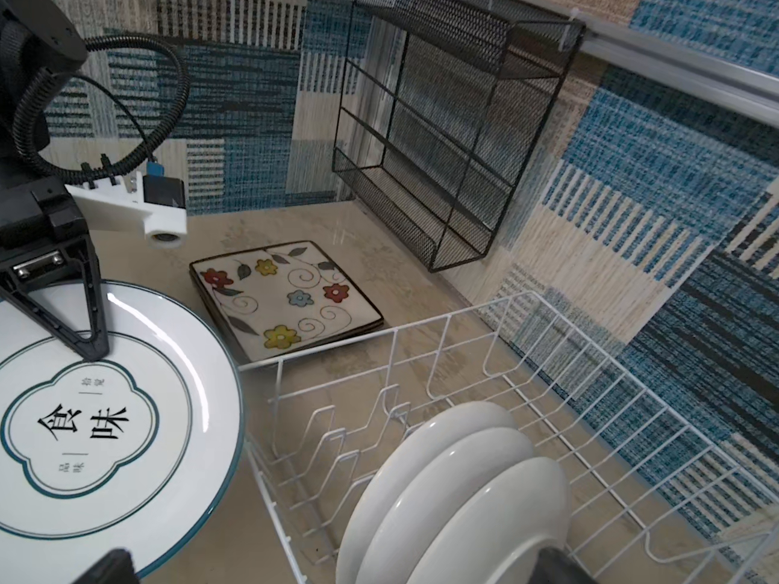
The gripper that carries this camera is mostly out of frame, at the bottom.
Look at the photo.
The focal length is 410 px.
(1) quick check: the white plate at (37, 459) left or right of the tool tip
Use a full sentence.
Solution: The white plate at (37, 459) lies to the gripper's left.
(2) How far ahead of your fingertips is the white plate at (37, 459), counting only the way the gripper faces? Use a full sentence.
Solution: The approach depth from the fingertips to the white plate at (37, 459) is about 5.4 in.
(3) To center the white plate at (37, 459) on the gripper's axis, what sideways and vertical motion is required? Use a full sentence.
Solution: The sideways and vertical offset from the gripper's axis to the white plate at (37, 459) is 7.2 in to the left and 3.4 in down.
